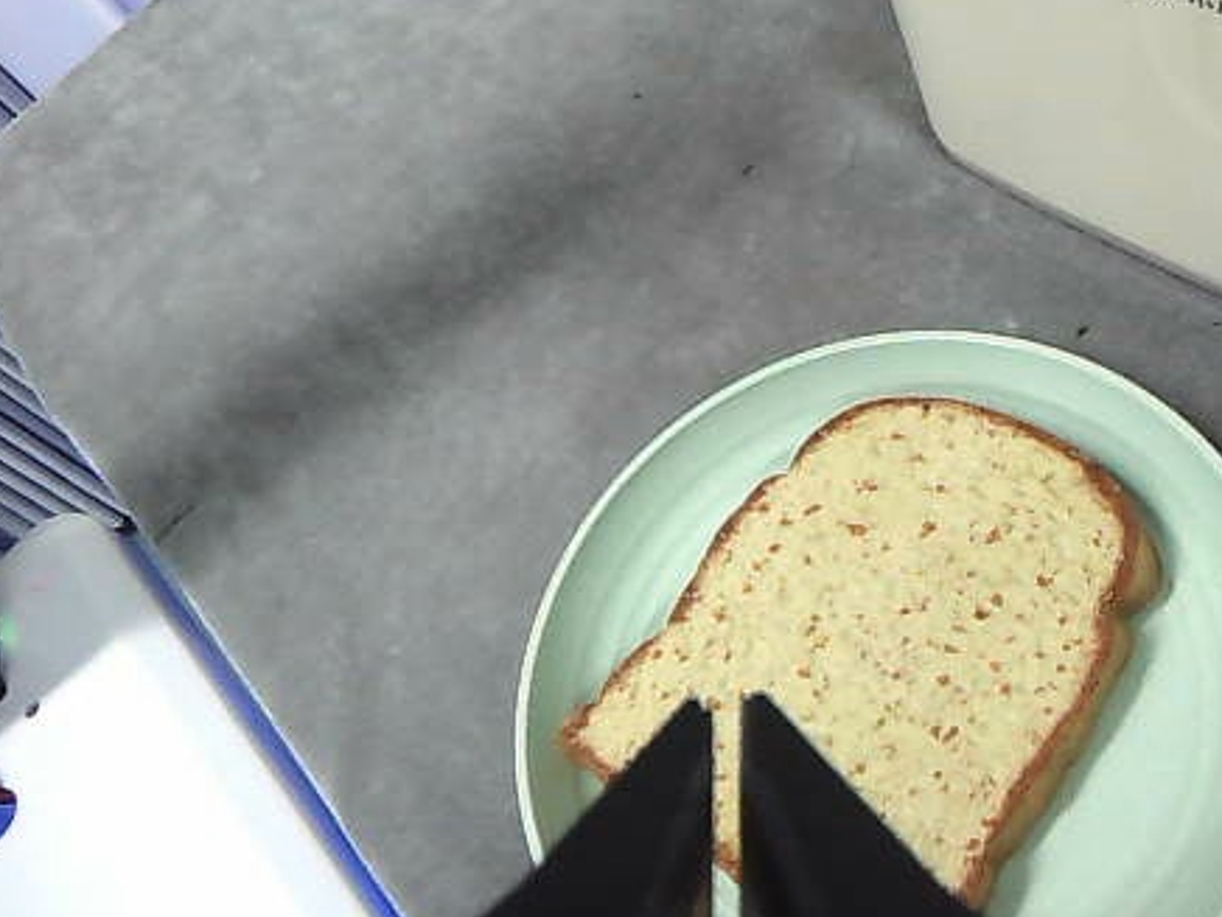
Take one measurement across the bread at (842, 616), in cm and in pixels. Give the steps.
True size ≈ 11.0 cm
Endpoints: (722, 528), (1059, 775)
Apparent size = √((1059 - 722)² + (775 - 528)²) = 418 px
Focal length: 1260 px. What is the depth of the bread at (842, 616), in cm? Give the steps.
Distance = focal length · true size / apparent size = 1260 · 11.0 / 418 = 33.2 cm
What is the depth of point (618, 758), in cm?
32.6
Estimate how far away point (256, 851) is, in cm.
40.8
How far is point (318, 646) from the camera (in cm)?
41.7
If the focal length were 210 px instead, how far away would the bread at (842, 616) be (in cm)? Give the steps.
Distance = focal length · true size / apparent size = 210 · 11.0 / 418 = 5.5 cm
